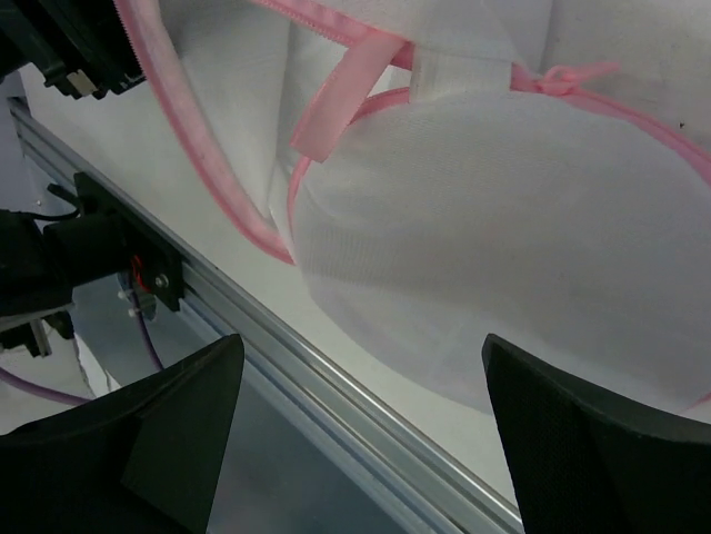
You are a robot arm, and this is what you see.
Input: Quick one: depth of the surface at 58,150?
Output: 19.7 inches
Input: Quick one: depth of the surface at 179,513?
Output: 3.7 inches
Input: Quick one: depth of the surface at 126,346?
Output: 23.8 inches
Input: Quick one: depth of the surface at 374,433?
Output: 11.5 inches
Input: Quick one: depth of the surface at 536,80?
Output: 5.7 inches
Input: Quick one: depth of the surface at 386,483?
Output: 12.0 inches
